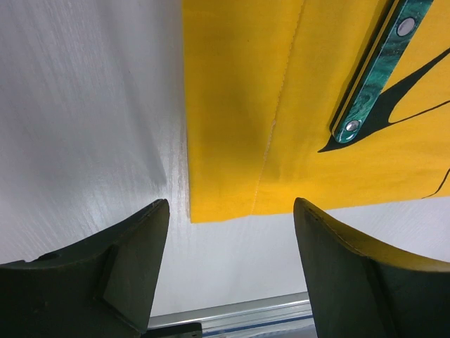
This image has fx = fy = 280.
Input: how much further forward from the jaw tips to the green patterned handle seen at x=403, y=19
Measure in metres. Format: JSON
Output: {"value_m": 0.023}
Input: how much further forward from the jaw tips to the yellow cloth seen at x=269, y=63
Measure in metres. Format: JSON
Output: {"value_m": 0.020}
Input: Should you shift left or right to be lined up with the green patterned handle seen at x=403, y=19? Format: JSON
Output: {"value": "right"}
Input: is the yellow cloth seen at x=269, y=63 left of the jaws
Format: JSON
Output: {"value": false}
